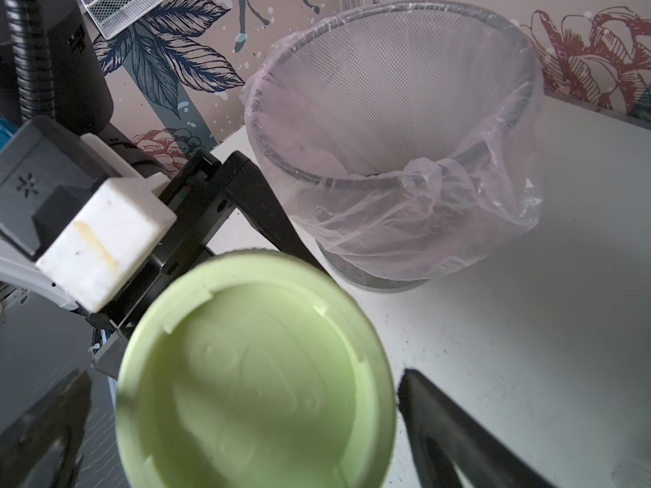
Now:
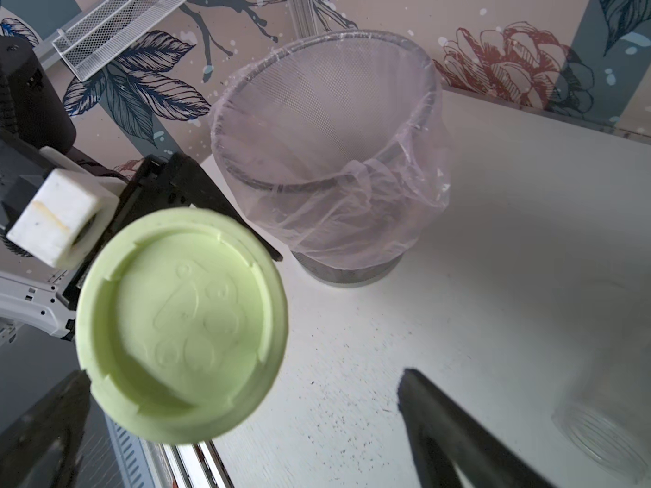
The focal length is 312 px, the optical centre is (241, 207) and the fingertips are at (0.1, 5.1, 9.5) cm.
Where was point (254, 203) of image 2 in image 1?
[291, 195]
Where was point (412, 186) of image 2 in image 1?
[492, 196]
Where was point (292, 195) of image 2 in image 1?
[343, 191]
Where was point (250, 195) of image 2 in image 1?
[288, 185]
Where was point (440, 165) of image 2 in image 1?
[528, 174]
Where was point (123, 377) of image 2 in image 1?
[168, 459]
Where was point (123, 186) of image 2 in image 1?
[166, 184]
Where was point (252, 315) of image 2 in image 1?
[338, 399]
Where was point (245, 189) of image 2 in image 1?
[284, 177]
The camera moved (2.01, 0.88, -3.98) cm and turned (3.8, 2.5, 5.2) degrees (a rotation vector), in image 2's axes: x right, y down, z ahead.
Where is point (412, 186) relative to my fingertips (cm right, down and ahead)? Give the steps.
Same point in image 1: (492, 196)
Lens distortion: small
Without the rotation = (492, 196) rotated by (-3.8, -2.5, -5.2) degrees = (469, 195)
Shift in x = 469 - 412 = 57 px
Pixels from centre = 469 - 241 = 228 px
Depth = (focal length · move right - pixels from centre · move ahead) / shift = (312 · 2.01 - 228 · (-3.98)) / 57 = (627.12 - (-907.44)) / 57 = 1534.56 / 57 = 26.9 cm
Right of the camera = (x - centre x) · depth / focal length = (412 - 241) · 26.9 / 312 = 14.7 cm
Down from the camera = (y - centre y) · depth / focal length = (186 - 207) · 26.9 / 312 = -1.8 cm
From the fingertips = (right, down, depth) - fingertips = (14.7, -1.8, 26.9) - (0.1, 5.1, 9.5) = (14.6, -6.9, 17.4) cm
Is that point where the fingertips would close? no
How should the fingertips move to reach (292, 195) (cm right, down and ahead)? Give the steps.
Same point in image 1: (343, 191)
Lens distortion: small
Without the rotation = (343, 191) rotated by (-3.8, -2.5, -5.2) degrees = (327, 203)
Shift in x = 327 - 292 = 35 px
Pixels from centre = 327 - 241 = 86 px
Depth = (focal length · move right - pixels from centre · move ahead) / shift = (312 · 2.01 - 86 · (-3.98)) / 35 = (627.12 - (-342.28)) / 35 = 969.4 / 35 = 27.7 cm
Right of the camera = (x - centre x) · depth / focal length = (292 - 241) · 27.7 / 312 = 4.5 cm
Down from the camera = (y - centre y) · depth / focal length = (195 - 207) · 27.7 / 312 = -1.1 cm
From the fingertips = (right, down, depth) - fingertips = (4.5, -1.1, 27.7) - (0.1, 5.1, 9.5) = (4.4, -6.2, 18.2) cm
Is that point where the fingertips would close? no
